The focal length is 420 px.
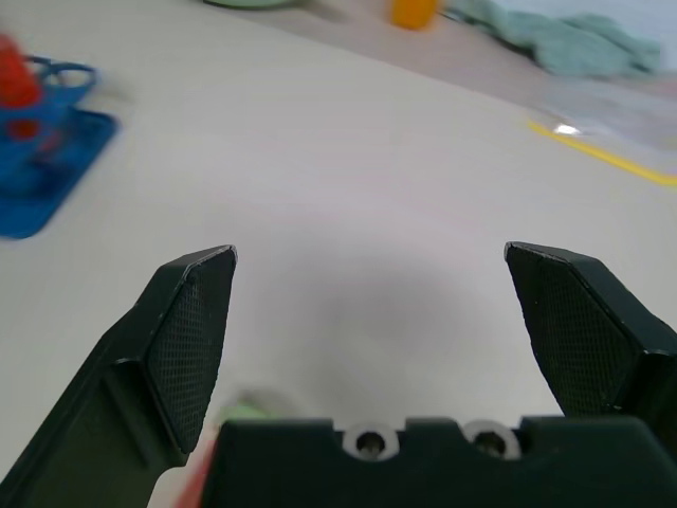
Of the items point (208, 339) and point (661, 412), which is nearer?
point (661, 412)

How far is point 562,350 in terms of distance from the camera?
0.08m

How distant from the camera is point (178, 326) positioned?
70mm

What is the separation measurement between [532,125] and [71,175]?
404 mm

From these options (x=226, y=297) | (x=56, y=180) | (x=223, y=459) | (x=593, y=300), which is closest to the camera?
(x=223, y=459)

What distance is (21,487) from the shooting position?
50 millimetres

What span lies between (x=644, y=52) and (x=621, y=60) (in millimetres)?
39

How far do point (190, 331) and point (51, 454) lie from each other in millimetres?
28

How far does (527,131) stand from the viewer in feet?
1.33

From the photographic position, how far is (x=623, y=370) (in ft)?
0.20

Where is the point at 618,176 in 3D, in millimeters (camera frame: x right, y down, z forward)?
(260, -69, 377)

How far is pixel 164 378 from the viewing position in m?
0.07

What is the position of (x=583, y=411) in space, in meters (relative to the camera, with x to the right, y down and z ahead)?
(0.043, 0.027, 0.071)

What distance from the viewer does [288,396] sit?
0.20m

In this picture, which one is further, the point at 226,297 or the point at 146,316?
the point at 226,297

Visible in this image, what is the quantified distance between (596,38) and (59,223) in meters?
0.59

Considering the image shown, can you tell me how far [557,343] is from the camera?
3.14 inches

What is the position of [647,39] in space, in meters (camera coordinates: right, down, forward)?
(0.393, -0.265, 0.517)

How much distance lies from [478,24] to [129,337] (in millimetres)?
601

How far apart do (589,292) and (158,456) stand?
0.255ft

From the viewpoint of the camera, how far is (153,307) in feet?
0.22

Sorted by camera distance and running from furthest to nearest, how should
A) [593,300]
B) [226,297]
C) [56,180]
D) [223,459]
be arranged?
[56,180]
[226,297]
[593,300]
[223,459]

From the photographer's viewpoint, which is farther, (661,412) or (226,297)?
(226,297)
